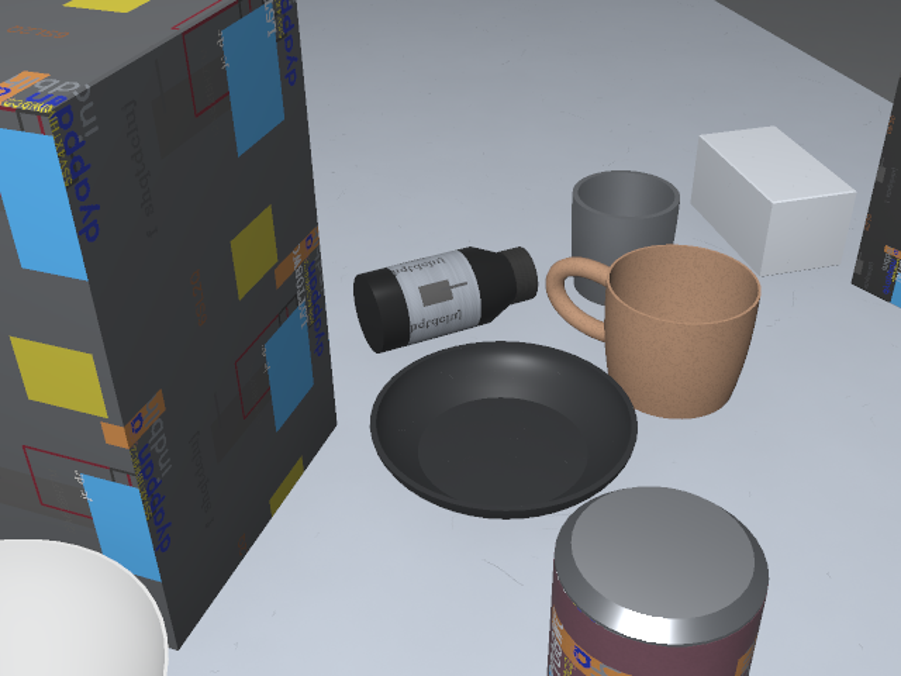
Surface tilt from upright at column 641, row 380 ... 7 degrees
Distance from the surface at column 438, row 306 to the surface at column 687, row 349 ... 13 centimeters
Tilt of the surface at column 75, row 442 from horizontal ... 90 degrees
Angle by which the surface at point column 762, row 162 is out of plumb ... 90 degrees
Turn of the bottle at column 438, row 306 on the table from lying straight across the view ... 25 degrees
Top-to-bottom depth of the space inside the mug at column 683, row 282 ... 6 centimeters
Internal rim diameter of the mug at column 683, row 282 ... 7 centimeters
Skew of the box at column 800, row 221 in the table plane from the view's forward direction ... 14 degrees
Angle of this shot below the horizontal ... 35 degrees
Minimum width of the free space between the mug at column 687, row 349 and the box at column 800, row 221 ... 8 centimeters
